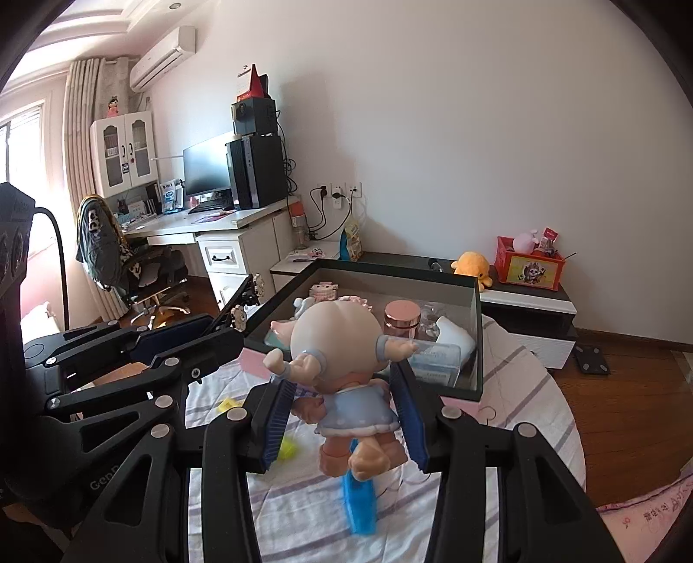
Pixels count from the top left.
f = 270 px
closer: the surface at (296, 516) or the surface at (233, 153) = surface at (296, 516)
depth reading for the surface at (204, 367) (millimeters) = 114
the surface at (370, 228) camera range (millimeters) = 1431
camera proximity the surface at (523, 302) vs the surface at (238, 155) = surface at (523, 302)
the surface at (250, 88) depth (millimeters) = 972
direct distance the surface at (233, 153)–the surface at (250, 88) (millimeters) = 367
